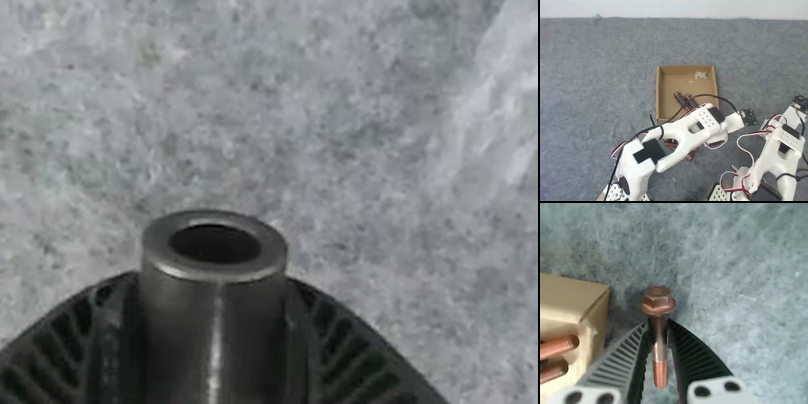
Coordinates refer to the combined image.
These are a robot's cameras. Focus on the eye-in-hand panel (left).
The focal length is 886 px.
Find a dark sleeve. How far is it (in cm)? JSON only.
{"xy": [208, 376], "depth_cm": 11.2}
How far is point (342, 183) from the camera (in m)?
0.134
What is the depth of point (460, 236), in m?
0.134
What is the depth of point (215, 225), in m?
0.121
